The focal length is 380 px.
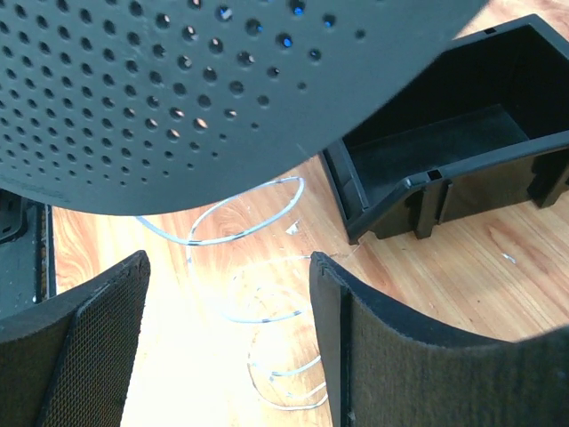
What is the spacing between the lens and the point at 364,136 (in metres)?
0.36

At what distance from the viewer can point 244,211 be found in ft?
1.15

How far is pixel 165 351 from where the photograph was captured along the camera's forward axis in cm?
29.4

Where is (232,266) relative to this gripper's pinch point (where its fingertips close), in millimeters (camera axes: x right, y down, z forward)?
(-23, 26, 176)

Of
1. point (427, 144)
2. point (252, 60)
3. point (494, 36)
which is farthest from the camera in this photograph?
point (427, 144)

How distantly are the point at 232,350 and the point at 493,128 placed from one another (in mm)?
288

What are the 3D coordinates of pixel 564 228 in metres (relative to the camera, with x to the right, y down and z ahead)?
(0.199, 0.010, 0.293)

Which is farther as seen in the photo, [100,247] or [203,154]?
[100,247]

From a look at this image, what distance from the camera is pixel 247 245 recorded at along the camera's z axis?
1.088 ft

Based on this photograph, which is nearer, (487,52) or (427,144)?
(487,52)

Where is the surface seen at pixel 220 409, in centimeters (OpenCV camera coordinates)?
(-4.5, 13.8, 26.5)

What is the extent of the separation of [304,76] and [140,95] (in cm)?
2.9

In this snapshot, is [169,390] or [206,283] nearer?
[169,390]

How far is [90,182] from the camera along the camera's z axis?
0.08 metres

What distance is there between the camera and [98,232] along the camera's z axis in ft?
1.22

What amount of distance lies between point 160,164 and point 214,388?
0.24 m

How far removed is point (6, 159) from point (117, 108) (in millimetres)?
41

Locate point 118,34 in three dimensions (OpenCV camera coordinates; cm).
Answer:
(-2.6, -2.8, 5.7)

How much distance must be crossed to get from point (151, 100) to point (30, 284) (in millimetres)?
376

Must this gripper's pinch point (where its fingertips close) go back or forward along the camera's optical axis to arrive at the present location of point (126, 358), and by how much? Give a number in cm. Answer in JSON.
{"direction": "back", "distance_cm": 3.4}

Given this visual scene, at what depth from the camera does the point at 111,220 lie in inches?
14.81

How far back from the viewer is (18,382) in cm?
5.9

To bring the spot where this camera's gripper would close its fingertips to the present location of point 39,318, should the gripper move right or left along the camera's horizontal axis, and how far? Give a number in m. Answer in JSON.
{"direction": "left", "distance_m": 0.032}

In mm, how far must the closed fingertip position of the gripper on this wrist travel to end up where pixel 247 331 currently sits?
161

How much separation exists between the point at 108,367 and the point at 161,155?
0.07 metres

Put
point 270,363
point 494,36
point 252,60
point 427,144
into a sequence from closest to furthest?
point 252,60 → point 270,363 → point 494,36 → point 427,144

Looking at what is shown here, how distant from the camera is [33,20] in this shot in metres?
0.06
